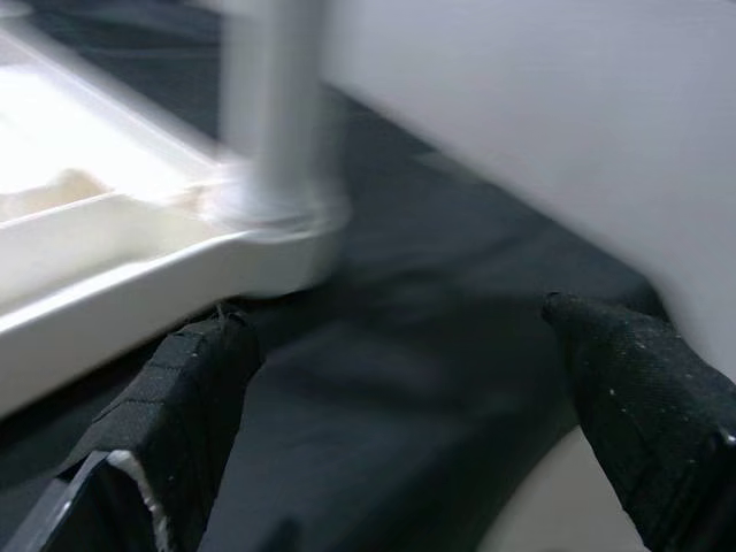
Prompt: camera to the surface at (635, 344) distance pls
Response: 76 mm

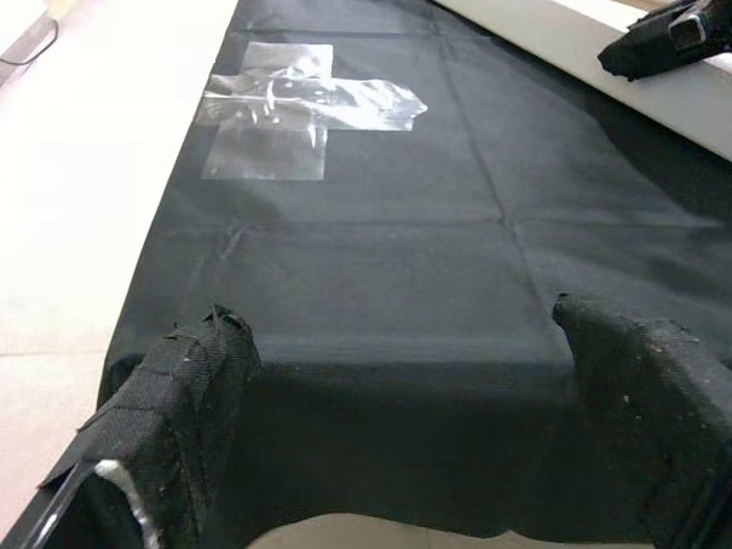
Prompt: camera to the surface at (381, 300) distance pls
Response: 167 mm

